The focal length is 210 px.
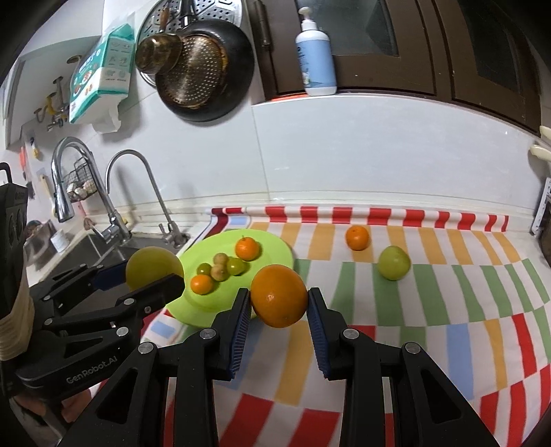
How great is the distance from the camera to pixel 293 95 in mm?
354

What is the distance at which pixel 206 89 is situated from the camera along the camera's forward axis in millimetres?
296

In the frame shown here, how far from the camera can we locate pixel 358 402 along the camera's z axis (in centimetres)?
4.1

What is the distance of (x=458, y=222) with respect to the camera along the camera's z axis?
324mm

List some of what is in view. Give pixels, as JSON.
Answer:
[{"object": "striped tabletop cloth", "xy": [447, 344]}]

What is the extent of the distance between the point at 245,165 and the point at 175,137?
0.191 meters

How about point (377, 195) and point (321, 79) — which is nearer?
point (321, 79)

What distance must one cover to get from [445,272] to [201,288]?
1.260 ft

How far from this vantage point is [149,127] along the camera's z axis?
411 mm

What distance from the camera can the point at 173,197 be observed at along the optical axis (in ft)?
1.735

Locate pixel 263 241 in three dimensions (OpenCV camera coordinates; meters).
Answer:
(-0.027, 0.009, 0.381)

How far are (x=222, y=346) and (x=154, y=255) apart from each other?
0.100 meters

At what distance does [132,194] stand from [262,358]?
2.133ft

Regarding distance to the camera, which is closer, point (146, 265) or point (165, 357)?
point (165, 357)

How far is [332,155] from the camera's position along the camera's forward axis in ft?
1.188

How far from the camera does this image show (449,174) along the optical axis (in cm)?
30.1

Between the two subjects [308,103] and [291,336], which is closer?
[291,336]

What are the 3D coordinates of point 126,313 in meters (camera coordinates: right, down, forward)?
(-0.083, 0.042, 0.089)
